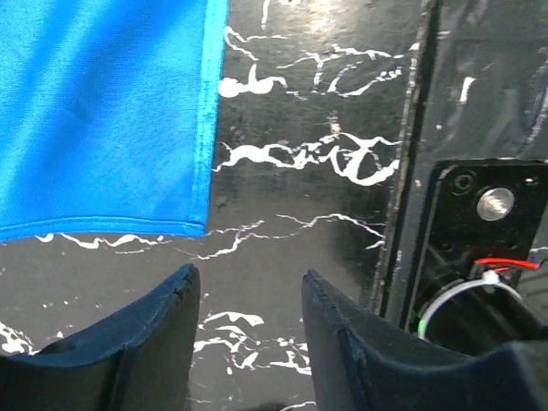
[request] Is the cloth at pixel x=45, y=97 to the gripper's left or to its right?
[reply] For the cloth at pixel x=45, y=97, it's left.
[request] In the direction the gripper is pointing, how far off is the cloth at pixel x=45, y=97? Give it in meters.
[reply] 0.079 m along the approach axis.
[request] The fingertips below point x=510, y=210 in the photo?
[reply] Yes.
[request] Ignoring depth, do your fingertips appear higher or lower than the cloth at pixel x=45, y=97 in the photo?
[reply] The fingertips are lower in the photo.
